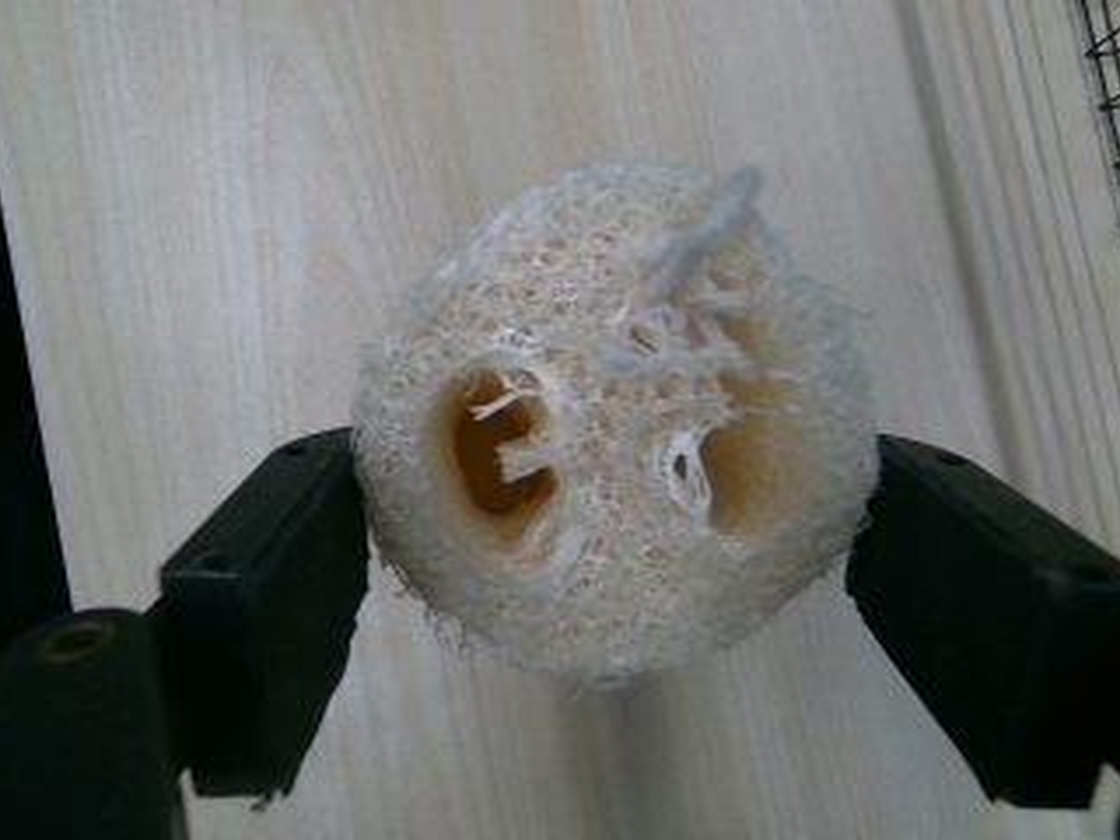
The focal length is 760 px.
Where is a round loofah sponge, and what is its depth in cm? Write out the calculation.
Location: (614, 428)
Endpoints: (392, 566), (824, 293)
Size in pixels = sqrt((824 - 392)**2 + (566 - 293)**2) = 511 px
Real size ~ 5.8 cm
Distance from the camera = focal length * real size / size in pixels = 760 * 5.8 / 511 = 8.6 cm
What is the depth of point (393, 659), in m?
0.16
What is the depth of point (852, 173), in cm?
16.8
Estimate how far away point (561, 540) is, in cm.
8.3
